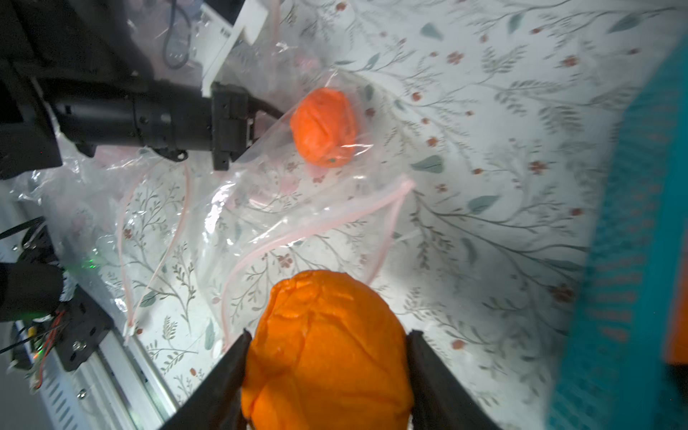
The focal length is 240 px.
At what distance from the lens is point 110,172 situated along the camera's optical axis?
0.358 m

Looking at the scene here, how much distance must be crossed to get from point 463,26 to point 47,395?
64.8cm

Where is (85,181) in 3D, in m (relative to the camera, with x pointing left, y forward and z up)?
(0.377, 0.365, 0.041)

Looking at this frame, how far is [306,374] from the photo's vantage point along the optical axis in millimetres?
70

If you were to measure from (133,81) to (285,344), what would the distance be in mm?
222

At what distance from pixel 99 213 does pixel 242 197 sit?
0.227 m

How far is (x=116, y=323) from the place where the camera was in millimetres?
293

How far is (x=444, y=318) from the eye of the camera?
21.8 centimetres

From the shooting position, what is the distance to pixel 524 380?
0.640 ft

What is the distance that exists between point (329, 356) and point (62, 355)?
407 mm

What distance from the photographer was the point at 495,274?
0.713ft

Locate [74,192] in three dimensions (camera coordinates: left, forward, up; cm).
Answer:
(39.3, 36.4, 2.5)

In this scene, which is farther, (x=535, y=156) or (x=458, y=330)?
(x=535, y=156)

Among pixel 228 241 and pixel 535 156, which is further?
pixel 228 241

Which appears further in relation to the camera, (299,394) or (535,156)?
(535,156)

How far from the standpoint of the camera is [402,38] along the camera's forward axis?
0.990 feet

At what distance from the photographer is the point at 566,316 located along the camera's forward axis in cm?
19.9
